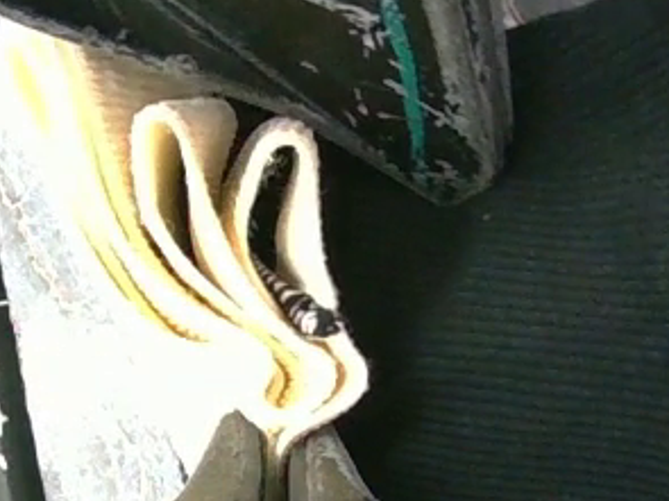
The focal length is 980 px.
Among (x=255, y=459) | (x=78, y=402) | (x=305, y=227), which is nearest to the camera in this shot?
(x=255, y=459)

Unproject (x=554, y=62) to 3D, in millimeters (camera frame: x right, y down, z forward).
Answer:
(31, -26, 143)

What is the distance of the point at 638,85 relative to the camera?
136 mm

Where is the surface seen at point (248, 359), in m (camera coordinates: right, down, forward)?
(-0.012, 0.015, 0.136)

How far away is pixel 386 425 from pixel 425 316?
17 mm

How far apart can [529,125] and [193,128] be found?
0.048m

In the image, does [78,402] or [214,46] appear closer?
[214,46]

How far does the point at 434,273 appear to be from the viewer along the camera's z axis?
0.477 ft

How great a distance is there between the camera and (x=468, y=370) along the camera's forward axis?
0.138 metres

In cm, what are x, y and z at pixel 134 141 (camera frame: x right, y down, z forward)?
(-2.8, -1.5, 13.5)

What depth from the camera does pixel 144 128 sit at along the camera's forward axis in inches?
5.30

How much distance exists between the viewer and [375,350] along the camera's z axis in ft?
0.480

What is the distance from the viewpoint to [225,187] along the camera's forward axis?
142 millimetres

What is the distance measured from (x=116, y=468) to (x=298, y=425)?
0.062 metres

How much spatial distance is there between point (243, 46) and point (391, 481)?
0.066 meters

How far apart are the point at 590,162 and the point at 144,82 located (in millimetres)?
64

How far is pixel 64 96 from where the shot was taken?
138mm

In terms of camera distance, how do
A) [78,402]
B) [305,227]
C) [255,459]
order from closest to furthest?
[255,459] → [305,227] → [78,402]

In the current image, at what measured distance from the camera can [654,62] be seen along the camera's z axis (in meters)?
0.135

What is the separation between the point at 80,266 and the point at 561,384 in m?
0.100

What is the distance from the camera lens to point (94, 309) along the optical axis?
187 millimetres
